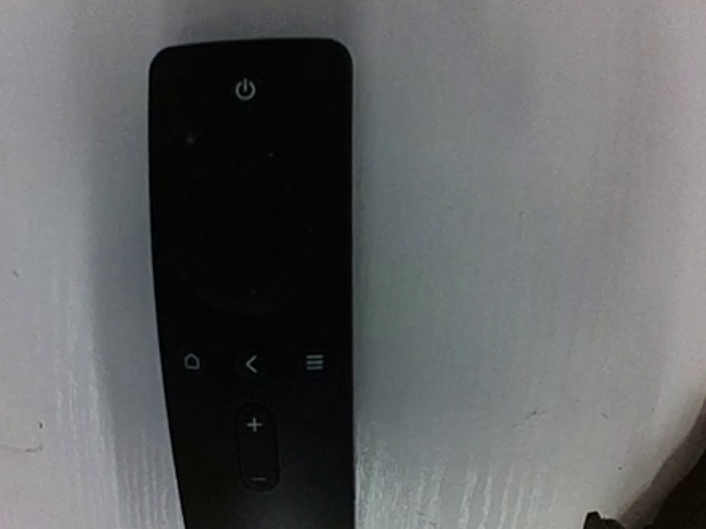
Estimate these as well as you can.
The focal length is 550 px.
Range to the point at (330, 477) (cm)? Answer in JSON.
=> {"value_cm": 10.8}
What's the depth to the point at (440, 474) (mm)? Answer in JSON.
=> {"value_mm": 120}
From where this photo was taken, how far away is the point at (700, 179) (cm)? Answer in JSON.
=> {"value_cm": 10.8}
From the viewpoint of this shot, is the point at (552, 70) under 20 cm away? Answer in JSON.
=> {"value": true}
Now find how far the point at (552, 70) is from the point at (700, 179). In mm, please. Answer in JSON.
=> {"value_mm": 43}
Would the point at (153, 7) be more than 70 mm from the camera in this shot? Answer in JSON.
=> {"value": true}
